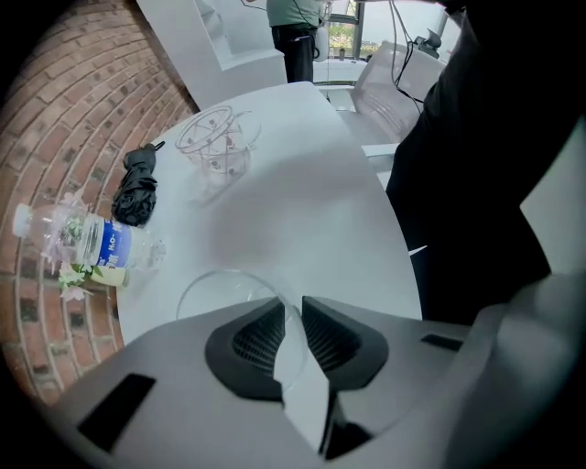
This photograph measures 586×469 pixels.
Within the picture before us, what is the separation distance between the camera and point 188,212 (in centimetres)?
20.5

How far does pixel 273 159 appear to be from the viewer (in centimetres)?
21.4

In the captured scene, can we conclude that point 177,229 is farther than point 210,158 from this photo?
No

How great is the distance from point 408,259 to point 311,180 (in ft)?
0.582

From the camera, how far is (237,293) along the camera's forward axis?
0.167 metres

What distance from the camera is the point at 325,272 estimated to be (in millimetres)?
161

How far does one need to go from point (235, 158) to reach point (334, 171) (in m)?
0.174

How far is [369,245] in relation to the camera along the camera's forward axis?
0.164 meters

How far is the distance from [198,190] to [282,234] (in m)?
0.177

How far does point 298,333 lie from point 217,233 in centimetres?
17.5

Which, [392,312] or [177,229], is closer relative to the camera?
[392,312]

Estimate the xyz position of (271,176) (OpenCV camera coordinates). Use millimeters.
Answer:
(-32, -88, 205)

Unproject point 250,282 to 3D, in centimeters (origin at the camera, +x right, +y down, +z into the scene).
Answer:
(-5.3, 6.4, 16.8)

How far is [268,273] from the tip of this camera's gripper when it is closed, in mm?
69

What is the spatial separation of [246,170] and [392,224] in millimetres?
239

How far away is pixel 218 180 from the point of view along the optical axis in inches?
8.43

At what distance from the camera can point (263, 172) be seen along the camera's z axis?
209 mm

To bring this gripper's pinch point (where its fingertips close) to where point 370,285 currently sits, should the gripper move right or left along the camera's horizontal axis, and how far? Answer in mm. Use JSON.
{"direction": "right", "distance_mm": 89}

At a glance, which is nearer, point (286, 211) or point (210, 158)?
point (286, 211)

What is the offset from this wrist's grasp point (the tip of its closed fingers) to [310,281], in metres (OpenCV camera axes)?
(0.015, 0.006, 0.051)

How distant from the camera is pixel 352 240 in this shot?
168 millimetres

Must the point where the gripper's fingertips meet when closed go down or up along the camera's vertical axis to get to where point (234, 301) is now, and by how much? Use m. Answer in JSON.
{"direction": "down", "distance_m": 0.039}

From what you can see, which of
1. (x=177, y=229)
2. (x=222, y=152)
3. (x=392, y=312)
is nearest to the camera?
(x=392, y=312)

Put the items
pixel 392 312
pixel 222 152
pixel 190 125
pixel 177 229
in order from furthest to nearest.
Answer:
pixel 190 125
pixel 222 152
pixel 177 229
pixel 392 312

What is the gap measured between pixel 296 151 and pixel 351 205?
13.0cm

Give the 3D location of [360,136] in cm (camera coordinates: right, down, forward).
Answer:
(35.2, -49.6, 58.6)

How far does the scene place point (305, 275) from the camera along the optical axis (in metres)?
0.163
